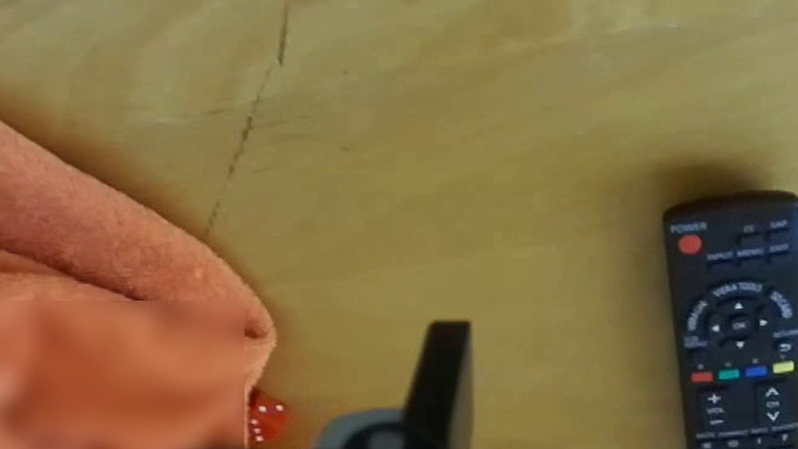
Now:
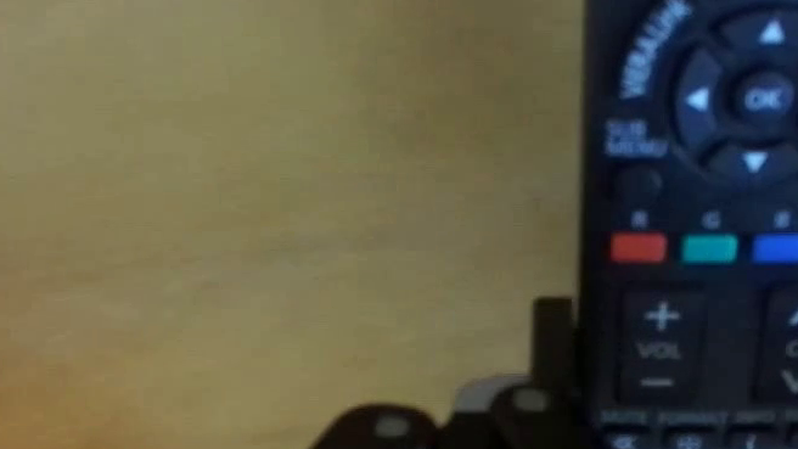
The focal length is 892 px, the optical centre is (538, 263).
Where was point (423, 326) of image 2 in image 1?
[603, 402]
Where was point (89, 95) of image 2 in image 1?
[477, 287]
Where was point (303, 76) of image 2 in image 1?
[578, 290]
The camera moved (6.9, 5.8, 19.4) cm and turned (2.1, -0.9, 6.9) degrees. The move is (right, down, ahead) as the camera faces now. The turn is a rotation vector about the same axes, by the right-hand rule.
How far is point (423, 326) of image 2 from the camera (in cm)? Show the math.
Match in image 1: (603, 402)
Lens distortion: small
With the camera's turn undone = (603, 402) rotated by (-2.1, 0.9, -6.9) degrees = (636, 426)
Shift in x = 636 - 423 = 213 px
Pixels from centre = 636 - 538 = 98 px
Depth = (focal length * move right - pixels from centre * move ahead) / shift = (892 * 6.9 - 98 * 19.4) / 213 = (6154.8 - 1901.2) / 213 = 4253.6 / 213 = 20.0 cm
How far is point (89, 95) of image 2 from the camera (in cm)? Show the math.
Match in image 1: (477, 287)
Lens distortion: small
With the camera's turn undone = (477, 287) rotated by (-2.1, 0.9, -6.9) degrees = (496, 326)
Shift in x = 496 - 89 = 407 px
Pixels from centre = 496 - 538 = -42 px
Depth = (focal length * move right - pixels from centre * move ahead) / shift = (892 * 6.9 - (-42) * 19.4) / 407 = (6154.8 - (-814.8)) / 407 = 6969.6 / 407 = 17.1 cm
